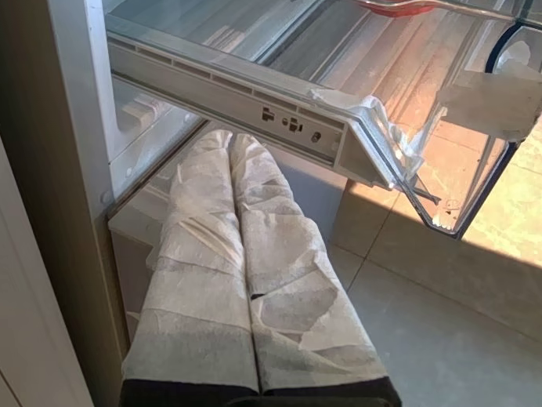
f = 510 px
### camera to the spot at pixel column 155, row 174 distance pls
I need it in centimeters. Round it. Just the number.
42

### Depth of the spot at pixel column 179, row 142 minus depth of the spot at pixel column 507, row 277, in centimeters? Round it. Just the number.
-100

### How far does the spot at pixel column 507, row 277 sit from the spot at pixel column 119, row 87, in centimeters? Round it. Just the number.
132

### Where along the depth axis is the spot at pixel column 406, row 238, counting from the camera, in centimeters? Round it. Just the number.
150

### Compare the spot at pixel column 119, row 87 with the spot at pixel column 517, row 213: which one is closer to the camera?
spot at pixel column 119, row 87

